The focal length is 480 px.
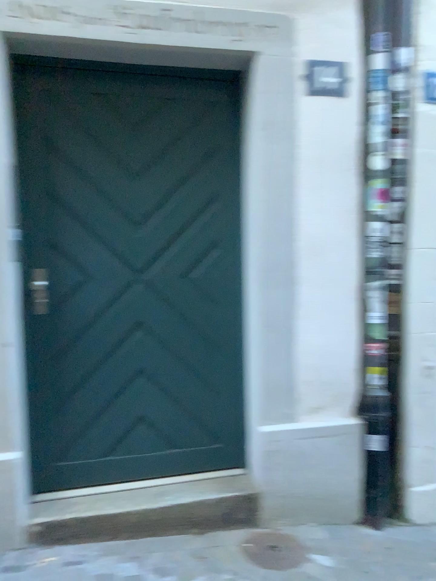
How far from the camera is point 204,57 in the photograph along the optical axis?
219 cm

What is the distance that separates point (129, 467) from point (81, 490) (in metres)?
0.26

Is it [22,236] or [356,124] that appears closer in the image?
[22,236]

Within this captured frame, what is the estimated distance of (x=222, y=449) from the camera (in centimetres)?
248

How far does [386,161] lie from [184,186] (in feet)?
3.20

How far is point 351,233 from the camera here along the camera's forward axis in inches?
95.3

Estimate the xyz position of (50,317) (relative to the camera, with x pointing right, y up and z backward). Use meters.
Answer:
(-0.78, -0.16, -2.26)

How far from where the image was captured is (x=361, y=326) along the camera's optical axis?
2.38 m

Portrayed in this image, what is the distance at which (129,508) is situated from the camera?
7.18 feet

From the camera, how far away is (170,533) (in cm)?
222

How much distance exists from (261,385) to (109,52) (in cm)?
171

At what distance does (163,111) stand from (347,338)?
145cm

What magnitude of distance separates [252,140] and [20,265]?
48.1 inches

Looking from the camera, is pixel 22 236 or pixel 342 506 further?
pixel 342 506

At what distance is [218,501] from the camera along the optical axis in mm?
2287

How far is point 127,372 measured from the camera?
2377 millimetres

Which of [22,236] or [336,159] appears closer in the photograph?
[22,236]

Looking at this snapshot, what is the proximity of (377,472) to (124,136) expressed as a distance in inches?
80.4

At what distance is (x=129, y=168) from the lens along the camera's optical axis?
2338 millimetres

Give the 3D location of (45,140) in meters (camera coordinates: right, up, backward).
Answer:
(-0.79, 0.66, -2.22)

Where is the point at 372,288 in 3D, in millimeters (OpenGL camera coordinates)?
(749, -20, -2336)
